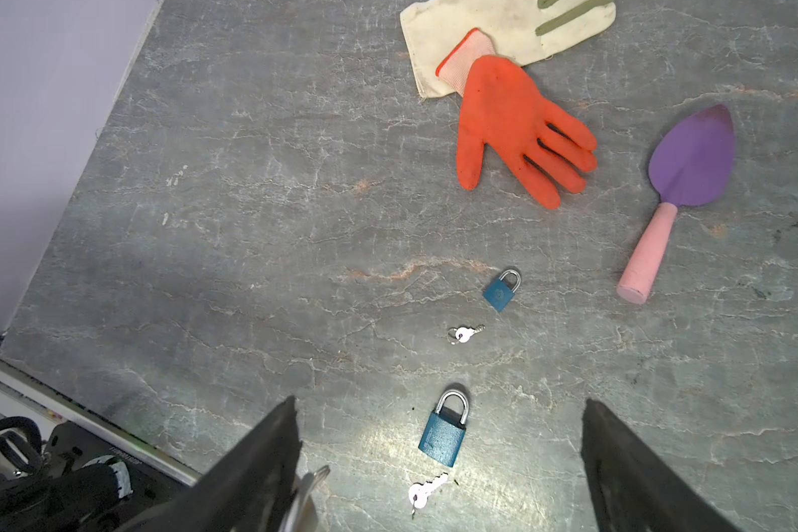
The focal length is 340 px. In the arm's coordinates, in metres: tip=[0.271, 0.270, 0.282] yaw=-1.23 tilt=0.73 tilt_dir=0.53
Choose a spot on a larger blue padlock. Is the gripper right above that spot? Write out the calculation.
Larger blue padlock: pixel (445, 437)
Spot straight below the gripper: (480, 344)
Error right in the image ≈ -0.036 m
Error up in the image ≈ -0.080 m
Image right, in the arm's axes = (cos(yaw), sin(yaw)) = (cos(-1.23), sin(-1.23)) = (0.334, -0.942)
Image up, in the arm's axes = (-sin(yaw), cos(yaw)) = (0.942, 0.334)
Move = error right × image right + error up × image up = -0.036 × (0.334, -0.942) + (-0.080) × (0.942, 0.334) = (-0.087, 0.007) m
Target = tip + move = (0.271, 0.270) + (-0.087, 0.007) = (0.184, 0.277) m
Length of the move = √((-0.087)² + 0.007²) = 0.087 m
Lined up (within 0.02 m)? 0.087 ≥ 0.02, so no
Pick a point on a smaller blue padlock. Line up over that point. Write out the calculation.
Smaller blue padlock: pixel (500, 292)
Spot straight below the gripper: (480, 344)
Error right in the image ≈ 0.024 m
Error up in the image ≈ 0.049 m
Image right, in the arm's axes = (cos(yaw), sin(yaw)) = (cos(-1.23), sin(-1.23)) = (0.334, -0.942)
Image up, in the arm's axes = (-sin(yaw), cos(yaw)) = (0.942, 0.334)
Move = error right × image right + error up × image up = 0.024 × (0.334, -0.942) + 0.049 × (0.942, 0.334) = (0.054, -0.006) m
Target = tip + move = (0.271, 0.270) + (0.054, -0.006) = (0.325, 0.264) m
Length of the move = √(0.054² + (-0.006)²) = 0.054 m
Lined up to begin with (within 0.02 m)? 0.054 ≥ 0.02, so no
